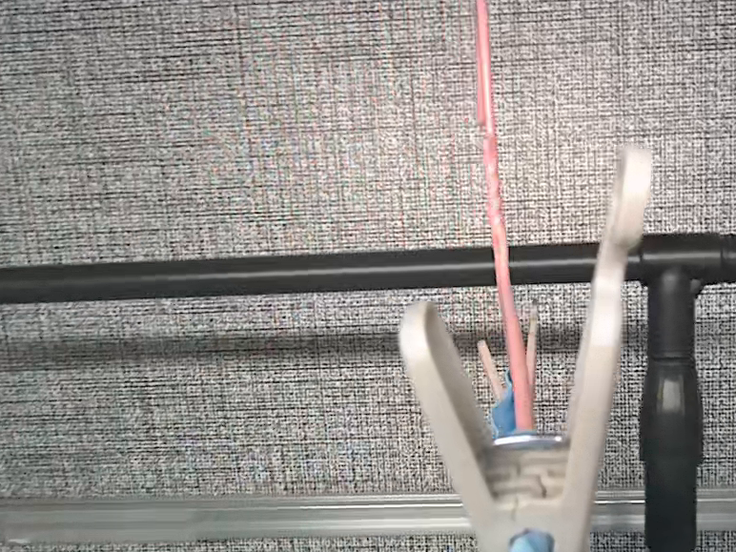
Estimate the distance that separates point x=1, y=103 and point x=119, y=330. (in millimeters)
213mm
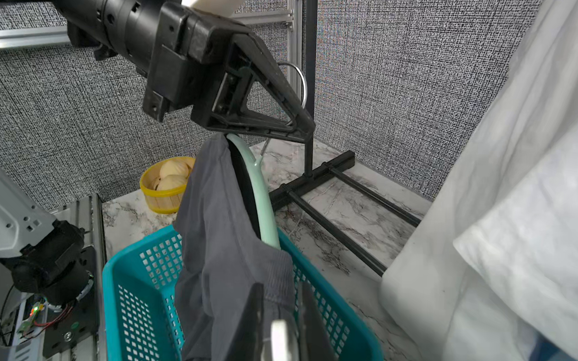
Estimate the distance that separates point x=270, y=89 and point x=397, y=27. (in millimeters)
593mm
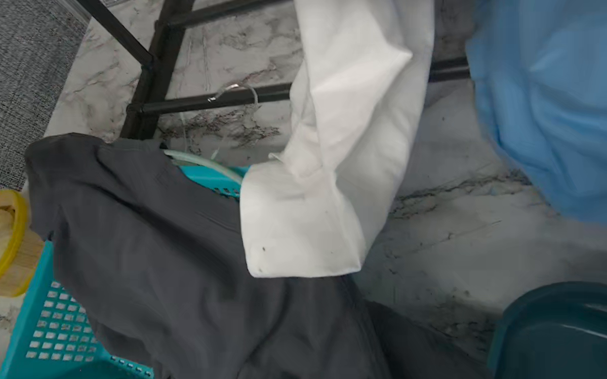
Estimate the distance that separates point x=469, y=242 and point x=67, y=55. (in millimeters)
889mm
